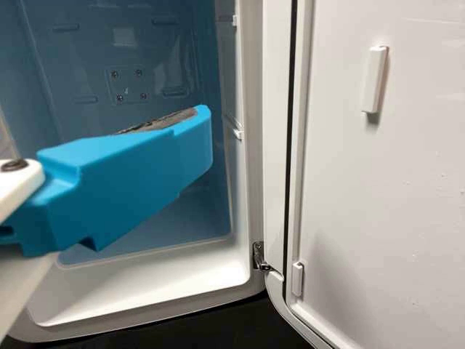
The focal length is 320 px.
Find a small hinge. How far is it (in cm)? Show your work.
Pixel: (260, 265)
Endpoints: (254, 242), (263, 270)
Apparent size = sqrt((263 - 254)**2 + (270 - 242)**2) = 29 px
Actual size ~ 2.9 cm
Distance from the camera = focal length * actual size / apparent size = 320 * 2.9 / 29 = 32.0 cm
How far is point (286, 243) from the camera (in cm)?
27.3
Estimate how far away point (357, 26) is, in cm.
17.1
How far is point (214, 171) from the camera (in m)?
0.443
